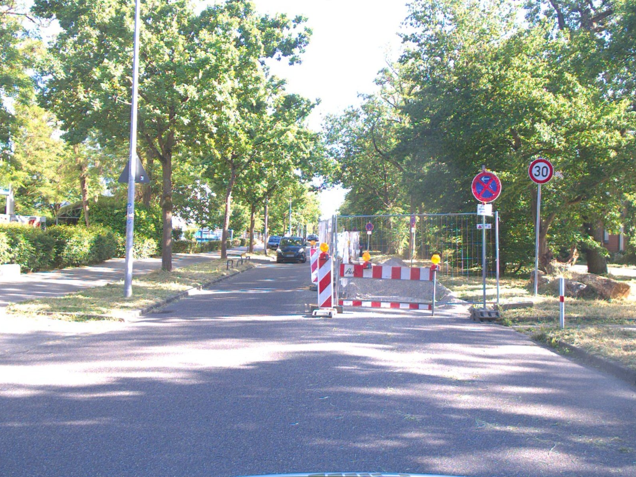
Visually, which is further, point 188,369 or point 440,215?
point 440,215

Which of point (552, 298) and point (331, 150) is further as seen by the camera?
point (331, 150)

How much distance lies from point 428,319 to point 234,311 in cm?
426

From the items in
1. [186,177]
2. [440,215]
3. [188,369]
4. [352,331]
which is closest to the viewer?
[188,369]

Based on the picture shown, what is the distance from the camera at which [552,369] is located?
786cm

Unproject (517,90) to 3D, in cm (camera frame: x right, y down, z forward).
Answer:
(618, -437, 1977)

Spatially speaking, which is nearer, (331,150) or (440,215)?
(440,215)

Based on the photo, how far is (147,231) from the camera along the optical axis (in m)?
38.1

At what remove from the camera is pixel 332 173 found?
49275mm

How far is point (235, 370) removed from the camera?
7.67m

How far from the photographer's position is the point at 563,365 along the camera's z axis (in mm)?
8139

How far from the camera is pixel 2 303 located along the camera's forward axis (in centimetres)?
1403

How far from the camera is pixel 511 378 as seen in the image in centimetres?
729

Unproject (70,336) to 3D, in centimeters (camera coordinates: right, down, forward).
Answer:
(-415, 156, 1080)

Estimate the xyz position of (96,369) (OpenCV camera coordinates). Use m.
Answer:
(-2.69, 1.52, 7.84)

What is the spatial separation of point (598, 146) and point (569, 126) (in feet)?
3.81

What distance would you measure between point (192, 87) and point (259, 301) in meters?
6.75

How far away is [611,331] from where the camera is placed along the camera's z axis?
10.0m

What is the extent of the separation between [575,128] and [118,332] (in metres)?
15.9

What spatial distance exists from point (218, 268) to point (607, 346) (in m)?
21.7

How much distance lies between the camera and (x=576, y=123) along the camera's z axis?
19937 millimetres

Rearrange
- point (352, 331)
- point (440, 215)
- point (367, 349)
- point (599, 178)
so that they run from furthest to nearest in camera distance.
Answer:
point (440, 215) > point (599, 178) > point (352, 331) > point (367, 349)

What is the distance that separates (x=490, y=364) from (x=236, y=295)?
1105cm
